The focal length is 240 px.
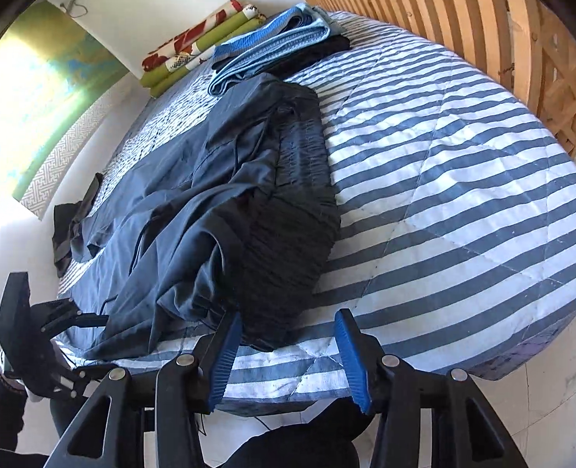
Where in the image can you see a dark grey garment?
[68, 232]

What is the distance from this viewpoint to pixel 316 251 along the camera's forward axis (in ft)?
0.49

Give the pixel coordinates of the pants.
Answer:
(177, 216)

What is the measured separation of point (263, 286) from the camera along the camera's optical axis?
0.13 metres

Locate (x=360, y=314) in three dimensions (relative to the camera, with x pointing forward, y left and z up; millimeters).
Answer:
(129, -42, -46)

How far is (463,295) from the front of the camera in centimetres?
10.3

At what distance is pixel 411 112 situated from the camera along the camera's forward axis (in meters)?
0.18

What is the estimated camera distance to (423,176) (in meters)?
0.15

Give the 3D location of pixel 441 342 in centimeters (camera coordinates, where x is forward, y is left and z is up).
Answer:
(9.8, -8.1, -5.5)

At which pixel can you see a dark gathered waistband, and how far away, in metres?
[286, 236], 0.148 metres

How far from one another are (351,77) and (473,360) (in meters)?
0.32

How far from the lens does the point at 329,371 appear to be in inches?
4.50

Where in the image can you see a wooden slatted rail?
(499, 42)

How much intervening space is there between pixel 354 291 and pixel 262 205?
78mm

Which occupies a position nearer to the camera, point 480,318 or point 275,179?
point 480,318

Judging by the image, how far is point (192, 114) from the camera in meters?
0.47

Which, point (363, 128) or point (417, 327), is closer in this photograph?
point (417, 327)

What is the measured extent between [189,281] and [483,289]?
17.2 cm

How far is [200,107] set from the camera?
46.0 centimetres

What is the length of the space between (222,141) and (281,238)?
0.14 m

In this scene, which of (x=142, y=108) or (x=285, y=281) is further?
(x=142, y=108)
